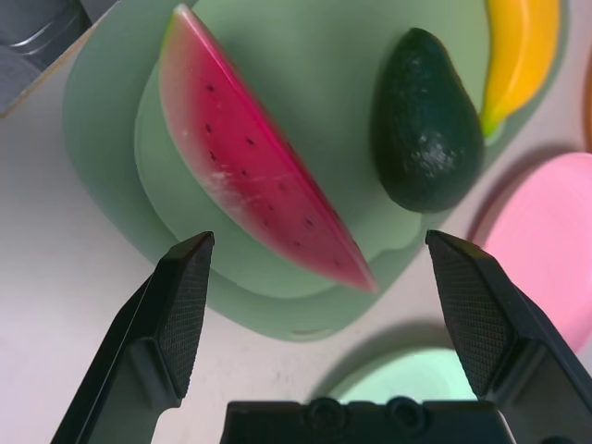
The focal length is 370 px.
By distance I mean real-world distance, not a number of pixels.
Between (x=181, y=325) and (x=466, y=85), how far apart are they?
235 millimetres

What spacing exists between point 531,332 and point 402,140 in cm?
12.8

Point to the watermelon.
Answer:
(260,185)

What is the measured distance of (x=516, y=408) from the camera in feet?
0.265

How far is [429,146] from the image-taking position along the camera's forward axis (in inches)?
7.17

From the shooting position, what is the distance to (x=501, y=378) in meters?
0.081

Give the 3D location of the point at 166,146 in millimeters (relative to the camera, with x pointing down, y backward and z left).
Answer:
(-36, -174, 60)

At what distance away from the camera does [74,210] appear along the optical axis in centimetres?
16.4

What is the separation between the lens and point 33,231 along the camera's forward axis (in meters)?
0.160

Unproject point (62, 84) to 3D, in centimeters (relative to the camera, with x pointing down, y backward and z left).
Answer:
(-5.9, -15.4, 9.8)

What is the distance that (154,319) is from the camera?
8.4 centimetres

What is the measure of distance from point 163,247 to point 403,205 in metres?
0.130

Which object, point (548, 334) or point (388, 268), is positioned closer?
point (548, 334)

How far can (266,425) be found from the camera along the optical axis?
58 millimetres

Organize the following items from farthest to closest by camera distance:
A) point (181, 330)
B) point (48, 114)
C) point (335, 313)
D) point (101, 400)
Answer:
point (335, 313), point (48, 114), point (181, 330), point (101, 400)

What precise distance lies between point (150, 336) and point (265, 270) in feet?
0.414

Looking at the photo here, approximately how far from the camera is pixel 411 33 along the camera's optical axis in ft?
0.649

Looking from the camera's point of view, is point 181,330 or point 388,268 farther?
point 388,268
